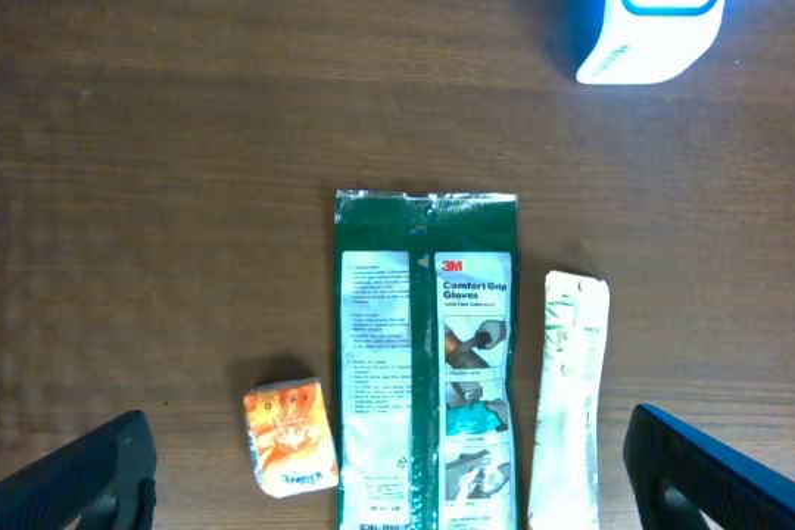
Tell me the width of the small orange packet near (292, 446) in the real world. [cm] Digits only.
5.6
